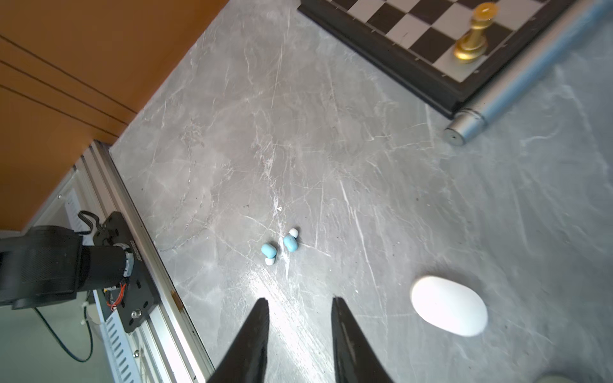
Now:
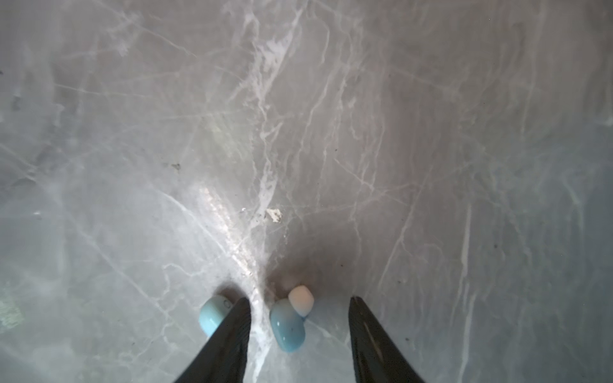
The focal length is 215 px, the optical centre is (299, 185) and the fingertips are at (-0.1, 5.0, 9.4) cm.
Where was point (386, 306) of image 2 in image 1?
[325, 227]
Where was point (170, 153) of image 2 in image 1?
[245, 203]
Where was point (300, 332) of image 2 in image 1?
[296, 243]
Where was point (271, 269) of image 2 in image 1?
[282, 228]
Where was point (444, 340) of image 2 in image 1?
[351, 232]
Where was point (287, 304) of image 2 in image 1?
[289, 235]
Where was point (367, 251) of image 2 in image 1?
[313, 209]
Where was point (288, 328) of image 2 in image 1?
[289, 240]
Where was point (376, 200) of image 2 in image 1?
[310, 191]
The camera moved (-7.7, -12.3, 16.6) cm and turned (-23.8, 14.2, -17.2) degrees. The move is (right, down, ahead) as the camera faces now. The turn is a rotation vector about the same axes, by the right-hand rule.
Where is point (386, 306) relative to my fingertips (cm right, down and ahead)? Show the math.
Same point in image 1: (325, 227)
Lens distortion: small
Corrected for the turn = (325, 227) rotated by (23.8, -14.2, 17.2) degrees = (271, 135)
Parallax in y = 135 - 306 = -171 px
Pixels from centre = 135 - 185 = -50 px
Depth = (focal length · move down - pixels from centre · move ahead) / parallax = (215 · (-12.3) - (-50) · 16.6) / (-171) = (-2644.5 - (-830)) / (-171) = -1814.5 / (-171) = 10.6 cm
Right of the camera ≈ 4.3 cm
Down from the camera ≈ 5.6 cm
From the fingertips = (right, down, depth) - fingertips = (4.3, 5.6, 10.6) - (-0.1, 5.0, 9.4) = (4.4, 0.6, 1.2) cm
Between the fingers? maybe
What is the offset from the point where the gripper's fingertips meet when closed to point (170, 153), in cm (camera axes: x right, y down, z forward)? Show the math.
Same point in image 1: (245, 203)
Lens distortion: small, but non-square pixels can throw off triangulation
Estimated depth ≈ 10.6 cm
Right of the camera ≈ -6.4 cm
Down from the camera ≈ -1.4 cm
From the fingertips = (right, down, depth) - fingertips = (-6.4, -1.4, 10.6) - (-0.1, 5.0, 9.4) = (-6.3, -6.4, 1.2) cm
Between the fingers? no
